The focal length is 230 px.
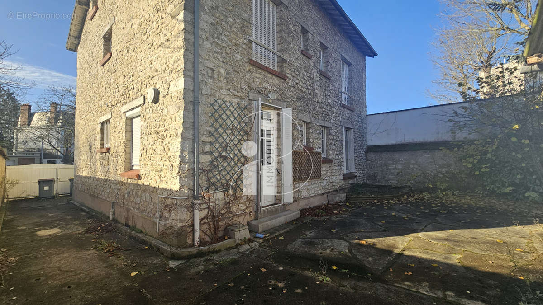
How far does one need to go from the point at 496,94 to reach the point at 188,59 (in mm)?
9856

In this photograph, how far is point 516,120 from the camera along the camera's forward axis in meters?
7.13

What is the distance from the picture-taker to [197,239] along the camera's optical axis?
151 inches

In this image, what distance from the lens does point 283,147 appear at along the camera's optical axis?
229 inches

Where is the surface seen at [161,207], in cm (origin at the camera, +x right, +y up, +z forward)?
(-203, -102, 418)

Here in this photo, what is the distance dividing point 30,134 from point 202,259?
27.5 m

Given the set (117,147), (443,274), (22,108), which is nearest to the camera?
(443,274)

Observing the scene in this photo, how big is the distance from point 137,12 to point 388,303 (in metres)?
7.19

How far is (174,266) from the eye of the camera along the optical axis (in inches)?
131

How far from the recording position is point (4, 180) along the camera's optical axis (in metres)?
9.48

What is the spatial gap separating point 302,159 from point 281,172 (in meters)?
0.98

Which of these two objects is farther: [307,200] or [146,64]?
[307,200]

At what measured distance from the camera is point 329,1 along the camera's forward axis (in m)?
7.66

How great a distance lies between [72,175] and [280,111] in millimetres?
13243

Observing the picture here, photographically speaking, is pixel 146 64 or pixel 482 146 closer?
pixel 146 64

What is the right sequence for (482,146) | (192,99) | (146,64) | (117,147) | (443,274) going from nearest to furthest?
(443,274) < (192,99) < (146,64) < (117,147) < (482,146)

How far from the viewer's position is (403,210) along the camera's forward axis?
21.2 feet

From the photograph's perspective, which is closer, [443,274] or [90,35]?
[443,274]

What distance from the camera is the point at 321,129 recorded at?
7.86 meters

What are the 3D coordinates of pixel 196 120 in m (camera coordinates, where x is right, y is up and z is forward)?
(-1.30, 0.55, 3.90)

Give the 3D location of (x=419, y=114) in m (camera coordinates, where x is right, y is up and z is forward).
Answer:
(6.35, 1.65, 9.74)

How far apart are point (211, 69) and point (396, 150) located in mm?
8776

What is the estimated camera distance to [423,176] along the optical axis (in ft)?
30.1
